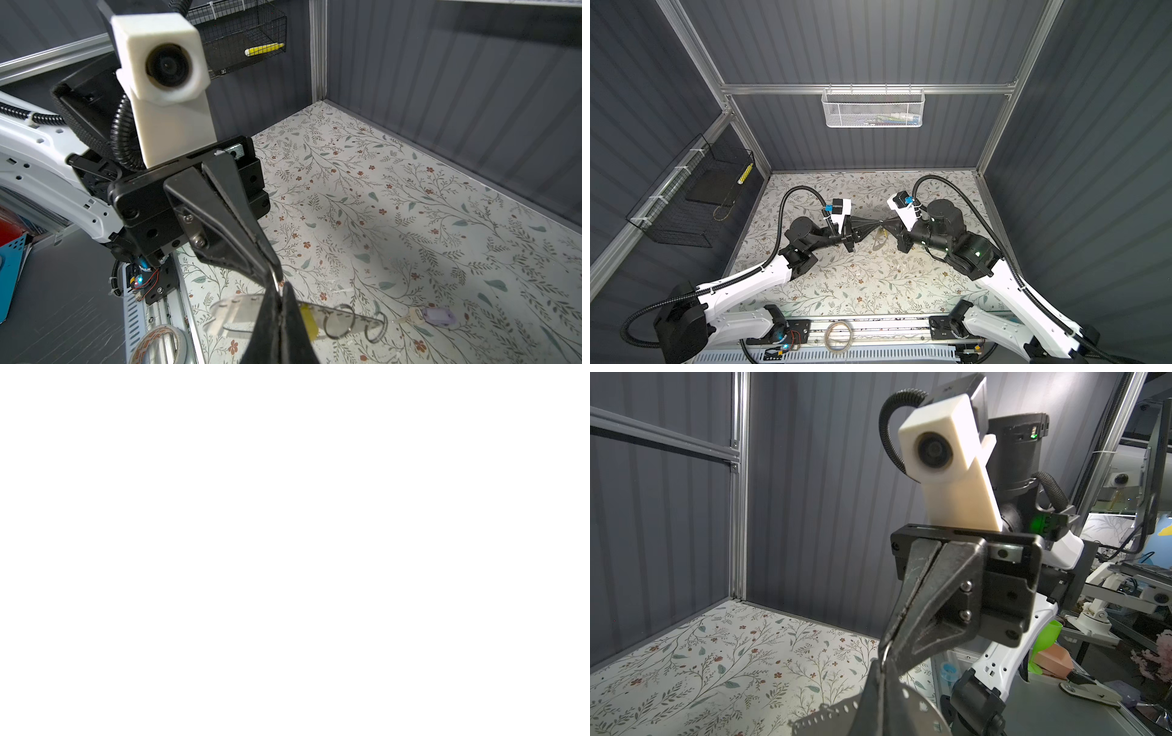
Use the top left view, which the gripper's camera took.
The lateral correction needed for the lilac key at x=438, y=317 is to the right.
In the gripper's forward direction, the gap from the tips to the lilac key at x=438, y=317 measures 154 millimetres.
